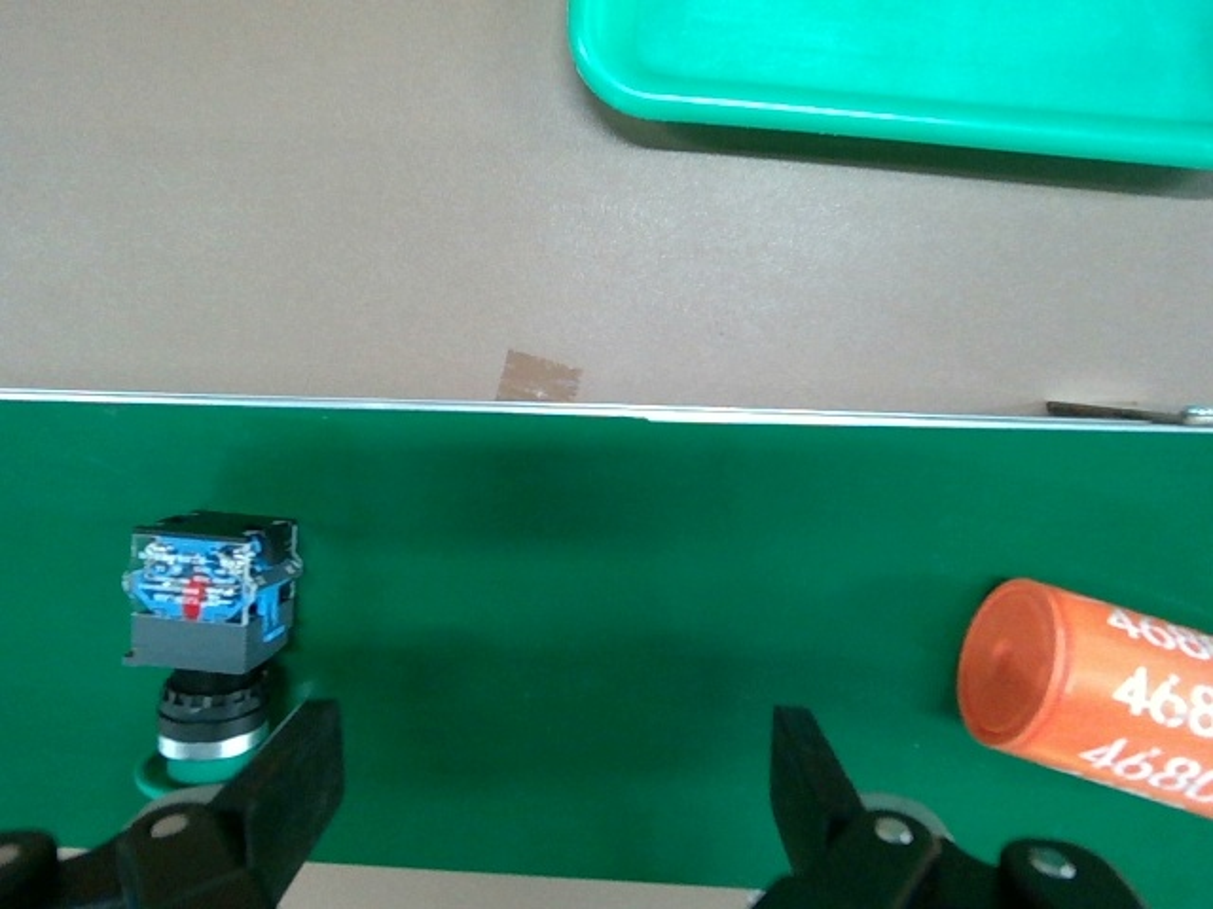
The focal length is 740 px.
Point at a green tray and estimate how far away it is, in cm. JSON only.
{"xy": [1047, 76], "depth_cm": 25.2}
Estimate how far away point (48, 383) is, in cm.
29.1
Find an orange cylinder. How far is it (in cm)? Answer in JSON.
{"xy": [1092, 690], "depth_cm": 17.5}
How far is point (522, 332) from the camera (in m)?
0.278
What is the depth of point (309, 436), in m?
0.215
